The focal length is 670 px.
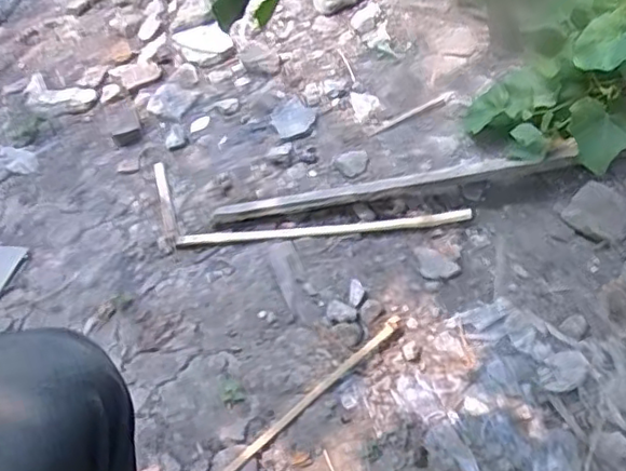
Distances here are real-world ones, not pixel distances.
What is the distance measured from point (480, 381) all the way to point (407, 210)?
0.32 meters

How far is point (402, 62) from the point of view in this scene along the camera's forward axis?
137.9 centimetres

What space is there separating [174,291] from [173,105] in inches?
18.97

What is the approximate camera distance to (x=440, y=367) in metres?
0.96

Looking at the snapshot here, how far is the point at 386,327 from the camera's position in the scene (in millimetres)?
1006

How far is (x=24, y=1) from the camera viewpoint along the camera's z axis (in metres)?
1.71

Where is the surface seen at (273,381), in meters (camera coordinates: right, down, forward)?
(-0.057, 0.212, 0.969)

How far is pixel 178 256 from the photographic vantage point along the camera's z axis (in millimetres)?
1156

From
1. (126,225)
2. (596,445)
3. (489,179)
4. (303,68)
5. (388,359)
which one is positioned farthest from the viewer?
(303,68)

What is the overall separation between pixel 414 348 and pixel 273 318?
224 mm

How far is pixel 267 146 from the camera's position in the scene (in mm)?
1304

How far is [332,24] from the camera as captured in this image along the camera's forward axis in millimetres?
1476

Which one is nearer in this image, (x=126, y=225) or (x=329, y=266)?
(x=329, y=266)

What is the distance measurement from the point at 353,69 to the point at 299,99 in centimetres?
13.4

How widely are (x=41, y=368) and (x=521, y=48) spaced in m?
1.10

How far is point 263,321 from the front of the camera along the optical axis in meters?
1.05

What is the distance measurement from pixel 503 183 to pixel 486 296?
0.20 metres

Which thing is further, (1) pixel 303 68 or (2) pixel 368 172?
(1) pixel 303 68

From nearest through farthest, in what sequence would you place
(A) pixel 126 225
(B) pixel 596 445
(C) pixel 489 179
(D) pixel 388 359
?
1. (B) pixel 596 445
2. (D) pixel 388 359
3. (C) pixel 489 179
4. (A) pixel 126 225

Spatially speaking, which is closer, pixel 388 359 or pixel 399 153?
pixel 388 359

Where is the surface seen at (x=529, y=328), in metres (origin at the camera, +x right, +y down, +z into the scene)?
(0.312, 0.135, 0.966)

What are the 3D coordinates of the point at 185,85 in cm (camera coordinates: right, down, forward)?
(-27.5, -32.1, 143.7)

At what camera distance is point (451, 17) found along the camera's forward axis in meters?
1.41
